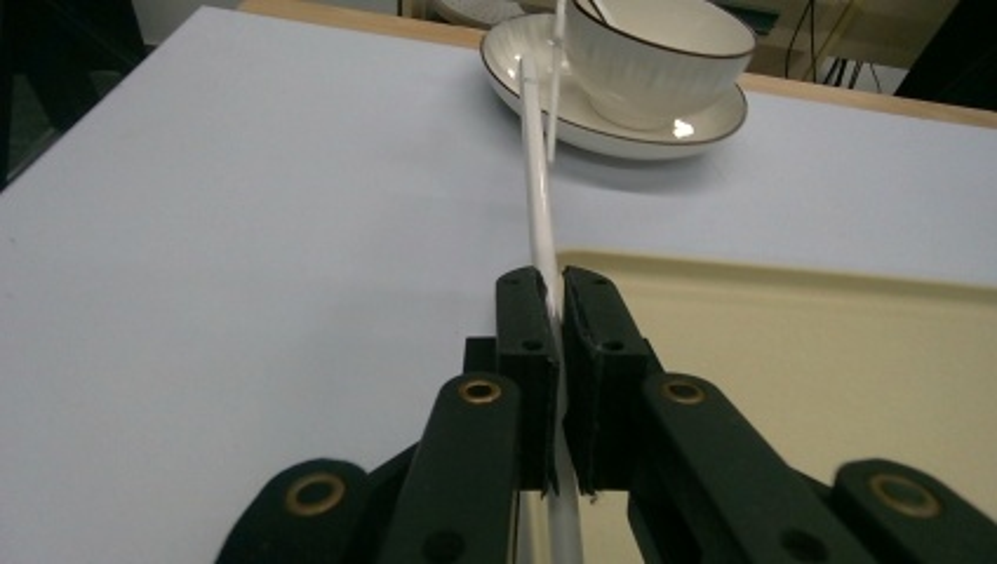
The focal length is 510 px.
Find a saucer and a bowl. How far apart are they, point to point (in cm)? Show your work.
Saucer: at (520, 36), depth ≈ 37.0 cm
Bowl: at (654, 52), depth ≈ 26.8 cm
Difference across the image ≈ 8.8 cm
Depth difference = 37.0 - 26.8 = 10.2 cm
Distance = √(difference across the image² + depth difference²) = √(8.8² + 10.2²) = 13.5 cm
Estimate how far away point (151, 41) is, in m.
1.357
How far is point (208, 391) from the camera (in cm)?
17.2
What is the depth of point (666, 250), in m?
0.266
